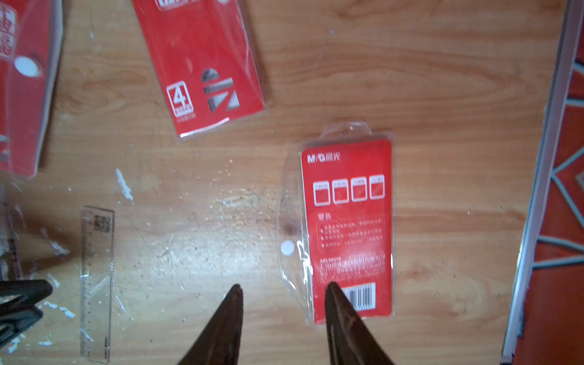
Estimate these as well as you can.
How far to the side of the end effector does the red card seen at <347, 170> lie?
Roughly 5.2 centimeters to the right.
Where does the straight ruler seen at <98, 219> sit laterally compared with the fingertips?
About 17.5 centimeters to the left, I think.
Which way, up or down in the wrist camera picture, should the jaws move so they point straight at the red card seen at <347, 170>?
Shift up, then it points at the red card seen at <347, 170>.
